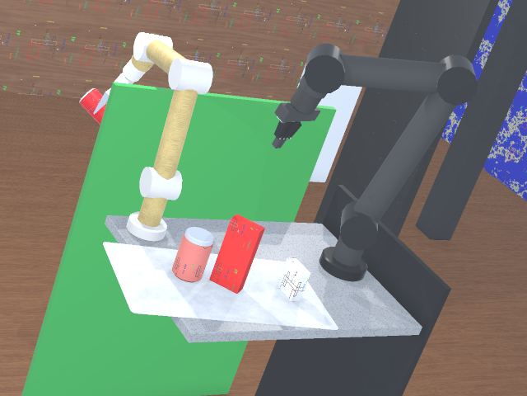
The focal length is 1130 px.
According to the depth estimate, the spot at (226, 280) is 2.91 meters from the camera.
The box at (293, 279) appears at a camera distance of 2.96 meters.
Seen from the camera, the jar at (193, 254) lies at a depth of 2.84 meters.
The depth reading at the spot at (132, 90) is 3.07 meters.
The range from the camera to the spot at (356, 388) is 3.33 meters.
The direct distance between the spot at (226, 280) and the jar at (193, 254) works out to 0.13 meters.
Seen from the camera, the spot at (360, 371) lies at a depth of 3.31 meters.
